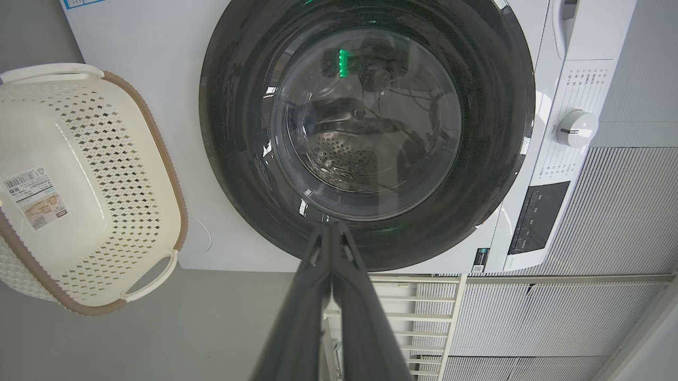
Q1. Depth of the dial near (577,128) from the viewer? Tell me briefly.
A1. I'd say 32.8 cm.

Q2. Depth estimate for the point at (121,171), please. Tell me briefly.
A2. 40.7 cm.

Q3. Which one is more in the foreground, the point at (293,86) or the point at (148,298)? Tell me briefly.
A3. The point at (293,86) is closer to the camera.

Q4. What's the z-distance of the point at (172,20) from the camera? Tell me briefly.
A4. It's roughly 33.1 cm from the lens.

